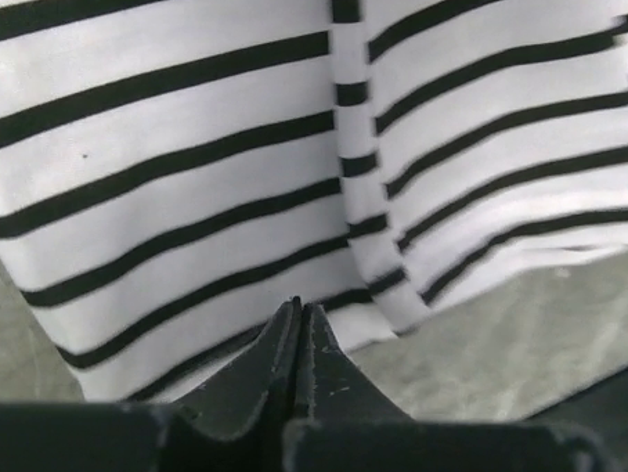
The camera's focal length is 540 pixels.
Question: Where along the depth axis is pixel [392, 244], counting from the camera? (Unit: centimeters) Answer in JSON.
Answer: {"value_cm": 15.3}

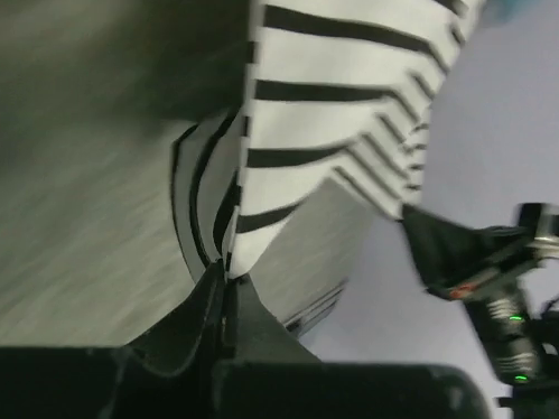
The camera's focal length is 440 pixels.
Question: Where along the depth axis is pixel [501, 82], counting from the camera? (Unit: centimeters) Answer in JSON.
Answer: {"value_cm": 69.4}

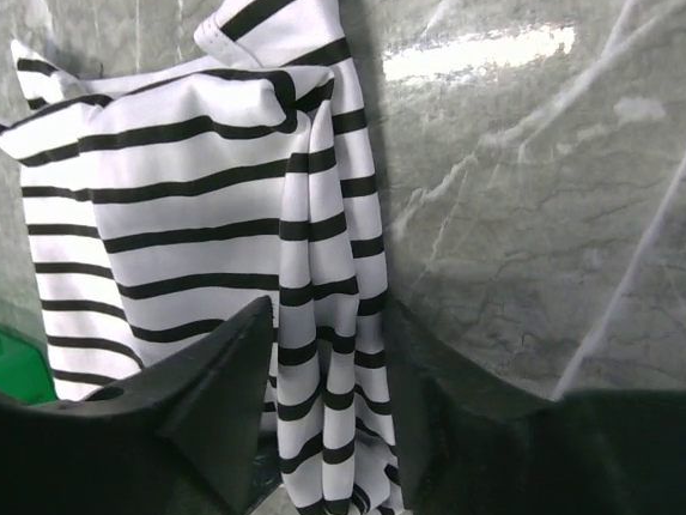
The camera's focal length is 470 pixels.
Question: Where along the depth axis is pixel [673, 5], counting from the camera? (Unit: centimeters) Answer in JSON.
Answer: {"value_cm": 8.7}

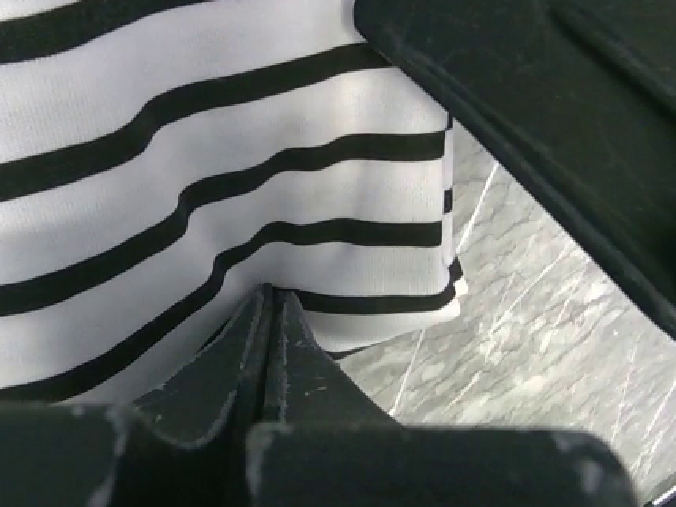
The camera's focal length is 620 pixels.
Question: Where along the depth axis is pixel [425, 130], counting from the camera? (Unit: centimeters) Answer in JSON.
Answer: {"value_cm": 14.2}

